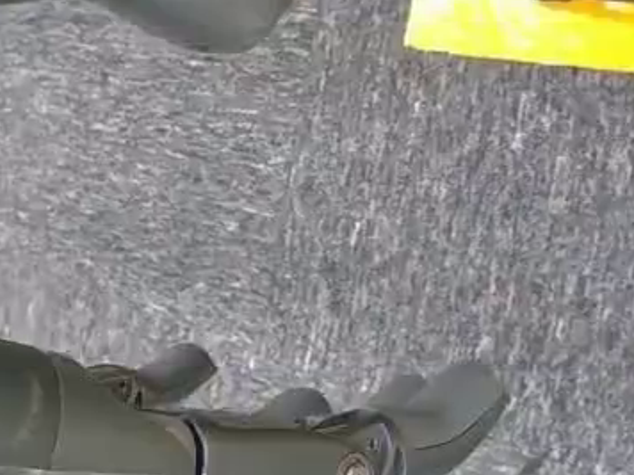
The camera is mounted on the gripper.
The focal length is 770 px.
Input: Give the depth of the spot at column 410, row 317 relative to the camera.
Output: roughly 74cm
Input: Please tell me the depth of the spot at column 426, row 173 as seen from the camera.
Output: roughly 73cm
Input: I'm wondering how far the spot at column 410, row 317 is from the spot at column 326, row 32.
Output: roughly 30cm
